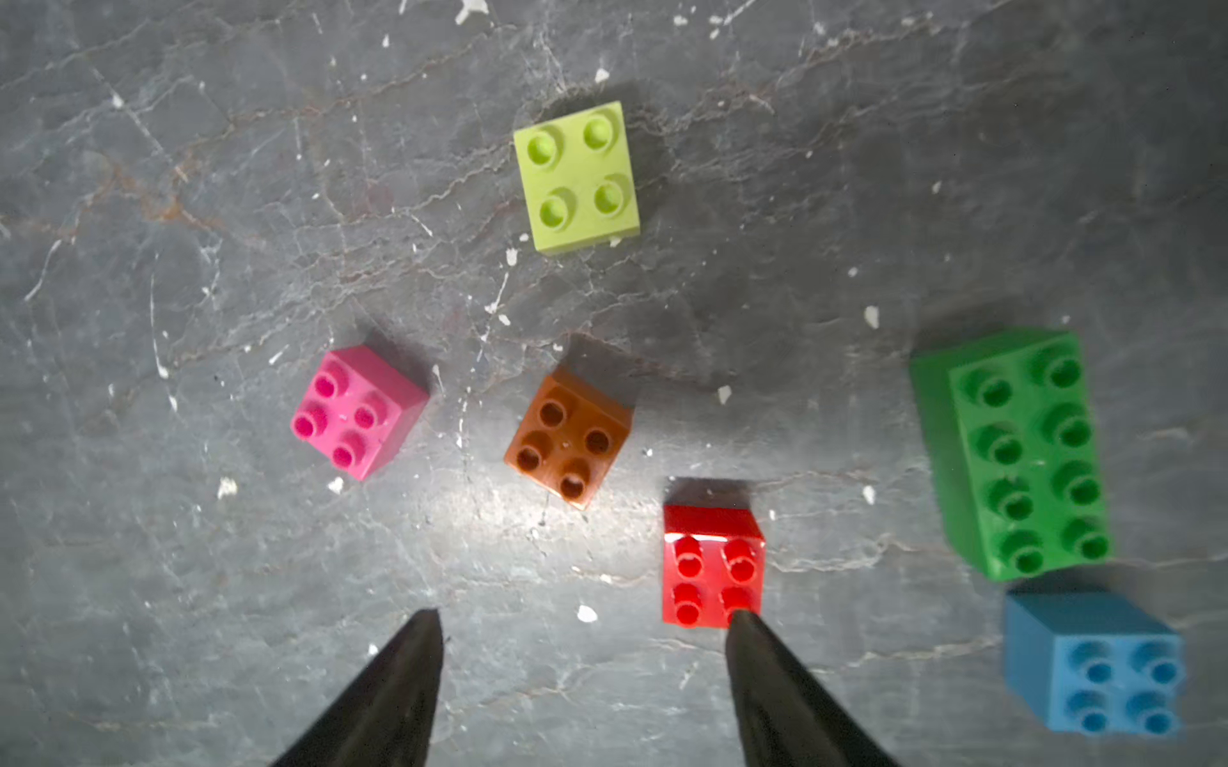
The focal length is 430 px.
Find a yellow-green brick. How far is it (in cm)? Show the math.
Pixel: (575, 177)
Edges: (523, 189), (632, 167)
Apparent size = √((632 - 523)² + (189 - 167)²) = 111 px
Actual size ≈ 3.2 cm
Distance from the camera = focal length · actual size / apparent size = 430 · 3.2 / 111 = 12.4 cm
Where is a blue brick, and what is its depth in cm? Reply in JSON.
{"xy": [1092, 663], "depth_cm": 12.7}
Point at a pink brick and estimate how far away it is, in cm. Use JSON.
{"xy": [358, 411], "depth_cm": 14.5}
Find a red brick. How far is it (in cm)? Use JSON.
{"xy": [712, 565], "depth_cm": 14.0}
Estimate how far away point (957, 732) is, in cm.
16.1
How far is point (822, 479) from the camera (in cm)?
15.0
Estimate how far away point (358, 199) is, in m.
0.153
